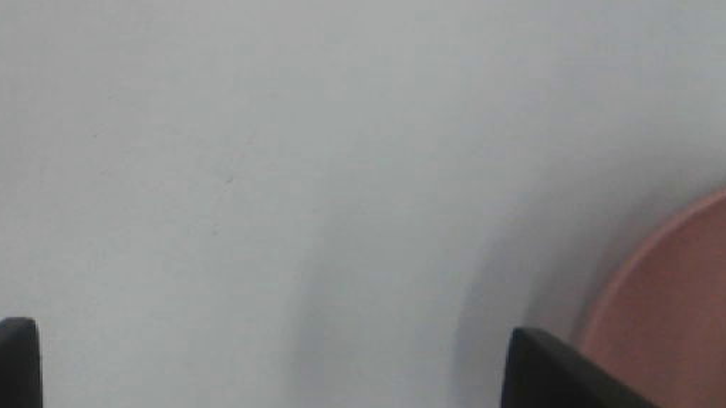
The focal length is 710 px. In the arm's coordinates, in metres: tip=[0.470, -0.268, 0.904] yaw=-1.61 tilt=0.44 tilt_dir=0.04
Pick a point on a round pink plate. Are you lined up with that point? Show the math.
Round pink plate: at (678, 300)
Going straight down, the gripper lands at: (283, 300)
Offset right in the image ~ 0.147 m
Offset up in the image ~ 0.003 m
Image right, in the arm's axes = (cos(yaw), sin(yaw)) = (cos(-1.61), sin(-1.61)) = (-0.039, -0.999)
Image up, in the arm's axes = (-sin(yaw), cos(yaw)) = (0.999, -0.039)
Move = offset right * image right + offset up * image up = 0.147 * (-0.039, -0.999) + 0.003 * (0.999, -0.039) = (-0.003, -0.147) m
Goal = tip + move = (0.470, -0.268) + (-0.003, -0.147) = (0.467, -0.415) m
Length of the move = sqrt((-0.003)**2 + (-0.147)**2) = 0.147 m
Lined up (within 0.02 m)? 0.147 >= 0.02, so no
